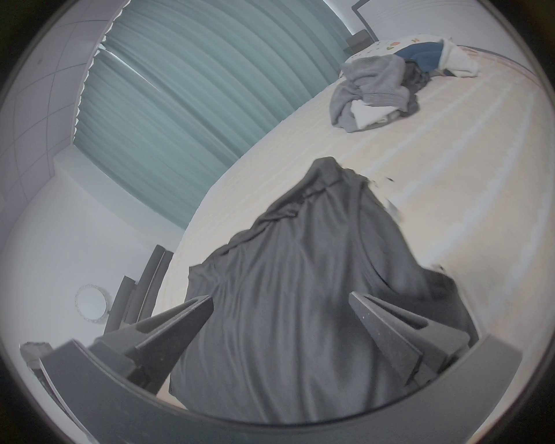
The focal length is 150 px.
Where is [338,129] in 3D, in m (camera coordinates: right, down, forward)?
(0.167, -0.255, 0.354)

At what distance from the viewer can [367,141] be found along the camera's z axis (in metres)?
0.247

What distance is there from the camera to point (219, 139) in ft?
4.548

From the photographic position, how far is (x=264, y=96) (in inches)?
44.11

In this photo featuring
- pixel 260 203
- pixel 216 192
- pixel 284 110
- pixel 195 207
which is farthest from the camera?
pixel 195 207

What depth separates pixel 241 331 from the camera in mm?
199

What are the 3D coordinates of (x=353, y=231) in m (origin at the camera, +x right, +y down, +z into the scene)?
(0.092, 0.012, 0.169)

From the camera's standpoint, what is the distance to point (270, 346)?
0.156 m

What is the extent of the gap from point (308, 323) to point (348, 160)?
27.4 cm

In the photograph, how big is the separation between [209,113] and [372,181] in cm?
163.0

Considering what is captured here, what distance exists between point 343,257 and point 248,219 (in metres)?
0.285

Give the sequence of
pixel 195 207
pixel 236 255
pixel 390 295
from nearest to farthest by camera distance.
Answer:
pixel 390 295 < pixel 236 255 < pixel 195 207

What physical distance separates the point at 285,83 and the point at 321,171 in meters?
1.403

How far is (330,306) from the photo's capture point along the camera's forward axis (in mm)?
142

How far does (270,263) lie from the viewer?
0.240 m

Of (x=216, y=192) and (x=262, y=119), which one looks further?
(x=262, y=119)

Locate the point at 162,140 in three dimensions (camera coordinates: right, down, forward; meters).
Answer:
(-1.296, -0.923, 1.295)

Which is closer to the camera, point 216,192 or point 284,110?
point 216,192

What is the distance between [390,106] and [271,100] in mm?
1339

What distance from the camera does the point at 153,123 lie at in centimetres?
113.8

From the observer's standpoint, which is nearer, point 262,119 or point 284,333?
point 284,333

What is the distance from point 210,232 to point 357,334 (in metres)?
0.587

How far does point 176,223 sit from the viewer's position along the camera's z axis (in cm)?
224.4
